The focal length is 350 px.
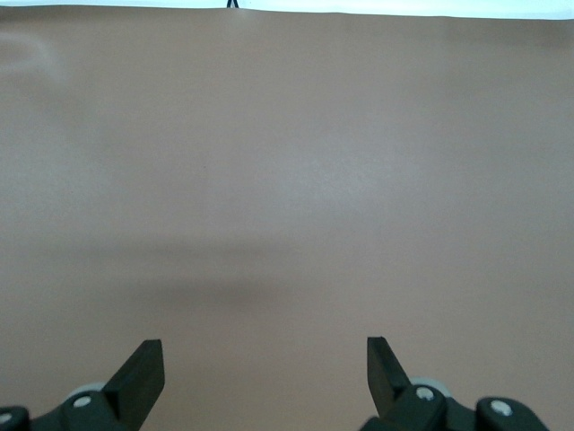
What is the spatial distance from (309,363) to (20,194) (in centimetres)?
62.1

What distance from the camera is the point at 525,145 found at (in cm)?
64.2

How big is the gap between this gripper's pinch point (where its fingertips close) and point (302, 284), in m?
0.49

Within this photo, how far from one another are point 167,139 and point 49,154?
0.718 feet

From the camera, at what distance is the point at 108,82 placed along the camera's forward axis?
630mm

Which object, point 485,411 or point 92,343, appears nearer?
point 485,411

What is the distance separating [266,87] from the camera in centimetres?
63.4

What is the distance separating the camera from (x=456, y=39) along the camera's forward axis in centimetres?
63.6

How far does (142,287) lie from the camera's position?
0.64 m

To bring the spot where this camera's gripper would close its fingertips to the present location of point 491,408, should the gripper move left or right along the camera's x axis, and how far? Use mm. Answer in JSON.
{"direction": "right", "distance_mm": 67}

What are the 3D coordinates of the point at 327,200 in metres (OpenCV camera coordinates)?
(0.071, -0.030, 0.641)

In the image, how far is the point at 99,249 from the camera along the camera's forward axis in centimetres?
63.9

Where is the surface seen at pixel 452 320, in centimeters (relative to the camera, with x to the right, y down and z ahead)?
(30.8, 19.4, 65.0)

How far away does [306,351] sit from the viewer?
2.125 feet

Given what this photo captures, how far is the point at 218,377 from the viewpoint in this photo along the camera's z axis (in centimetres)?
64.7

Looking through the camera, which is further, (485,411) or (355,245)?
(355,245)

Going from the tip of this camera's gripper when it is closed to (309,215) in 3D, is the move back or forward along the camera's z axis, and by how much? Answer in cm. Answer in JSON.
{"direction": "forward", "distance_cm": 47.8}

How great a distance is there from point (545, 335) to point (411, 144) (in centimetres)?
44.5

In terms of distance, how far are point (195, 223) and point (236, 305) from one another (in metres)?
0.17

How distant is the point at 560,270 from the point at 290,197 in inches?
20.80

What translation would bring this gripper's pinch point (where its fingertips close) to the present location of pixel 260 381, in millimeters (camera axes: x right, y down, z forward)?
(-43, 248, 485)

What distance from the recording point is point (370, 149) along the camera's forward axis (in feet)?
2.10

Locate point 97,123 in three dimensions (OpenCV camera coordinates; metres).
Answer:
(-0.352, -0.171, 0.632)

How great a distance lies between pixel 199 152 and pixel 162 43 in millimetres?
209
